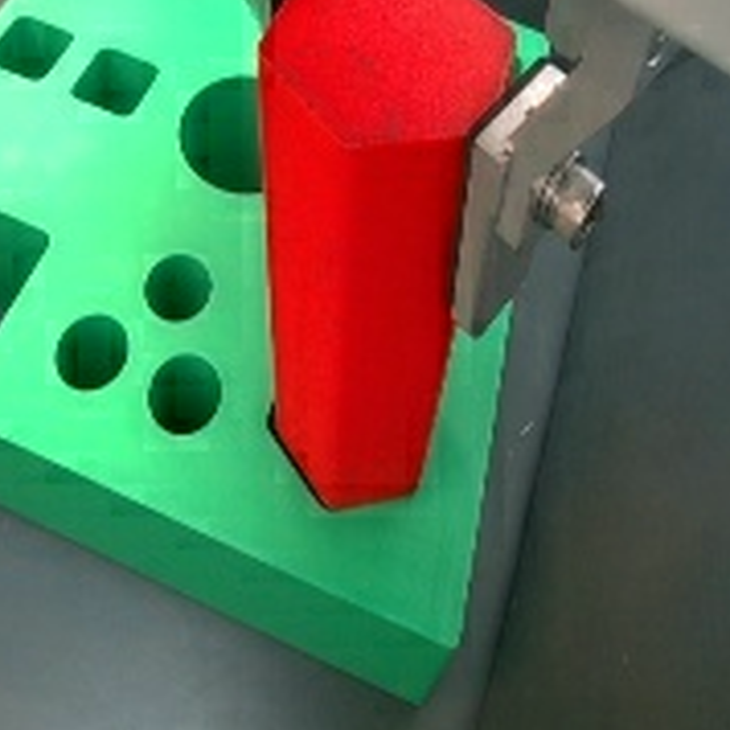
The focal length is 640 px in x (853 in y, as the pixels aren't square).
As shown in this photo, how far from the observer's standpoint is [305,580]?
7.03 inches

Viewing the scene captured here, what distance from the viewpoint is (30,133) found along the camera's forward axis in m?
0.236

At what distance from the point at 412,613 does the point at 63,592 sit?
0.396 feet

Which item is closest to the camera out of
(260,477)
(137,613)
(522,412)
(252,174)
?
(260,477)

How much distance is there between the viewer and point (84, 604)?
216 millimetres

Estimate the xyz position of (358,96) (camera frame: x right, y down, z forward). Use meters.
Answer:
(-0.001, -0.038, 0.118)

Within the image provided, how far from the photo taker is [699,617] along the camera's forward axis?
0.595 ft

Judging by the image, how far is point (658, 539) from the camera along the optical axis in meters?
0.202

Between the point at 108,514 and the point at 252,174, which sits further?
the point at 252,174

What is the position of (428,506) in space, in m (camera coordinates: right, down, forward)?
(0.019, 0.031, 0.192)

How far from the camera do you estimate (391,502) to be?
19.1 centimetres

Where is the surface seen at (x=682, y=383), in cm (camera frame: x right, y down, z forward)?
(11.3, 0.5, 22.8)

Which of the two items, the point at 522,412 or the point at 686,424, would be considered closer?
the point at 686,424

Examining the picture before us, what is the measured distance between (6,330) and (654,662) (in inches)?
8.16

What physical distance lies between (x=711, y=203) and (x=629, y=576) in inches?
5.39

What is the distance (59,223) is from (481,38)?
0.159 m

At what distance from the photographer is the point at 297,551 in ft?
0.595

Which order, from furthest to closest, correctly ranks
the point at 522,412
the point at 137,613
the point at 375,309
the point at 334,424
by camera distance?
the point at 522,412 > the point at 137,613 > the point at 334,424 > the point at 375,309

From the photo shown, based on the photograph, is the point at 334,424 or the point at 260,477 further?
the point at 260,477

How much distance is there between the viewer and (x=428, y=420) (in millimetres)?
175

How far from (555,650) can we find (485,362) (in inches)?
2.82

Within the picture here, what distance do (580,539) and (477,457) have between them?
49mm

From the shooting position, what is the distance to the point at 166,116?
0.815 feet
